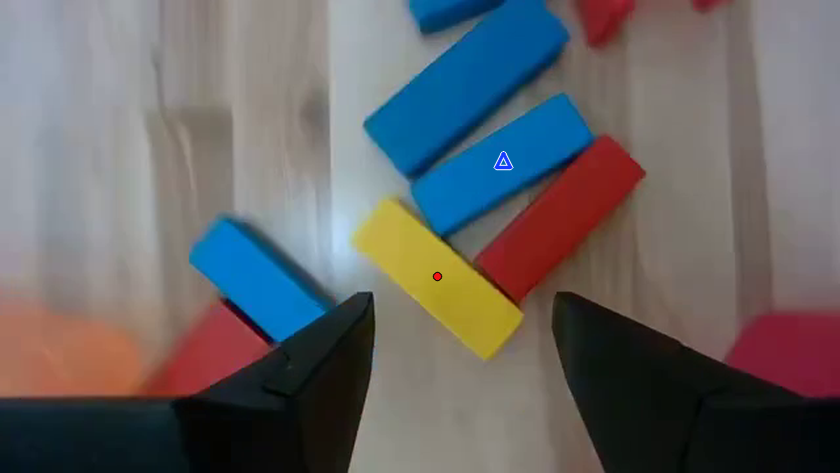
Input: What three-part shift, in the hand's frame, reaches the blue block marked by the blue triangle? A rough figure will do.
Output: 2 centimetres to the right, 3 centimetres up, 7 centimetres forward
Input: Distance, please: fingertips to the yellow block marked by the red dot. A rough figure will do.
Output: ~6 centimetres
